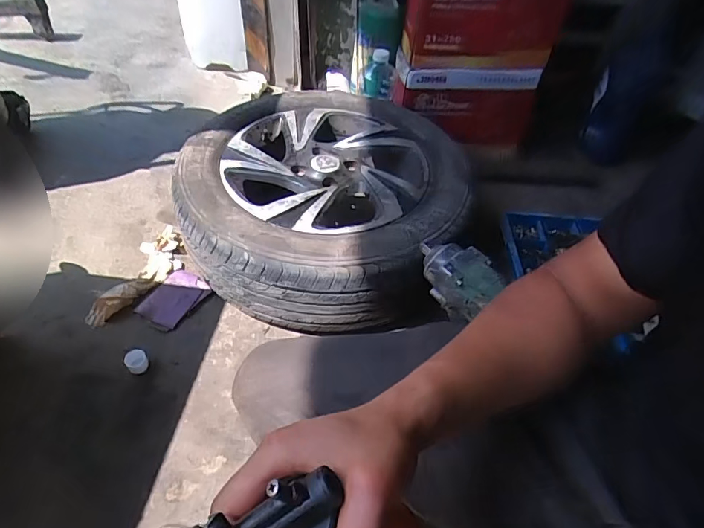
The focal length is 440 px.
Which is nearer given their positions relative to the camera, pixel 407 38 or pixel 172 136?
pixel 407 38

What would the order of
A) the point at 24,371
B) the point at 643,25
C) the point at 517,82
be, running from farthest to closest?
the point at 643,25 > the point at 517,82 > the point at 24,371

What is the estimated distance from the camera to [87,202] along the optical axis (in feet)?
3.62

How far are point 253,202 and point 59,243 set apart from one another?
0.51 m

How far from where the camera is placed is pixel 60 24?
6.114 feet

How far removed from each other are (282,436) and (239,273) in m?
0.54

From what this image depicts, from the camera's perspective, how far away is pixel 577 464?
403 millimetres

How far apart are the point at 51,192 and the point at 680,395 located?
52.58 inches

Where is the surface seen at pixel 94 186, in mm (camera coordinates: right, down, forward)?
(-708, -213, 1166)

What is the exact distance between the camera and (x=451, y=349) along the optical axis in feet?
1.16

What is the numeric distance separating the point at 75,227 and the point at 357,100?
0.76 metres

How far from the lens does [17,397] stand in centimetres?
74.1

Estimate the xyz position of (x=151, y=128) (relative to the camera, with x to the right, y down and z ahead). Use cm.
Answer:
(-62.9, -42.4, 134.0)

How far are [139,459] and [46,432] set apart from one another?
16.8cm

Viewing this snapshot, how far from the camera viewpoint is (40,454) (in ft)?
2.24

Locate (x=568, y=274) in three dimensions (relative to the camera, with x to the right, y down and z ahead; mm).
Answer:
(186, 9, 394)

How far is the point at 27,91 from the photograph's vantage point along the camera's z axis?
1.53m

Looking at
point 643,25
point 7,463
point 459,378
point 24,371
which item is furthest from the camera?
point 643,25

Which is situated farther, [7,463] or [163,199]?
[163,199]

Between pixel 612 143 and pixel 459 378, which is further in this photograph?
pixel 612 143

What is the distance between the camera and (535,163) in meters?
1.32

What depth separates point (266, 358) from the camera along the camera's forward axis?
53.1 cm

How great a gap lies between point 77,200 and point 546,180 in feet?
4.19
